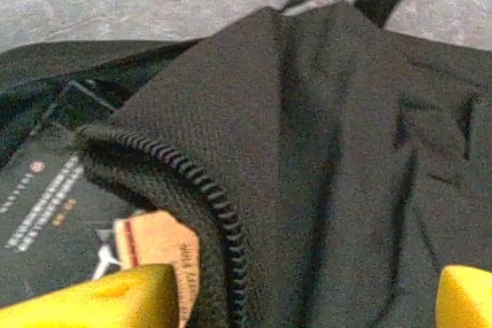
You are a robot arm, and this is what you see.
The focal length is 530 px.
The straight-line distance between the gripper tips and the black book at (15, 225) is 26.9 centimeters.
